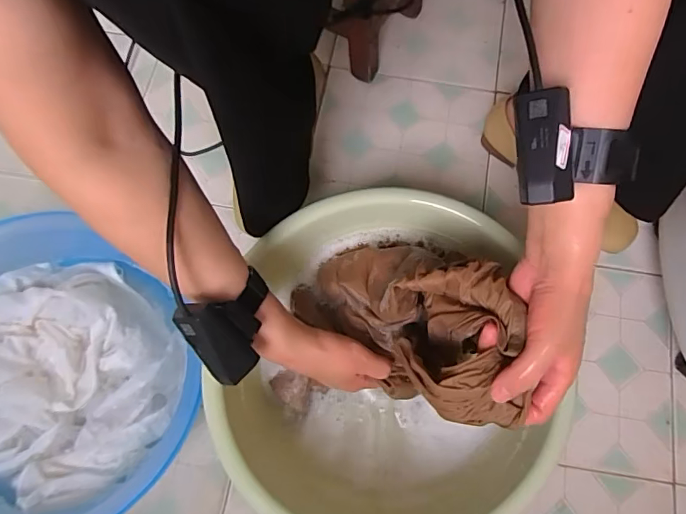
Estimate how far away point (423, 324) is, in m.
0.388
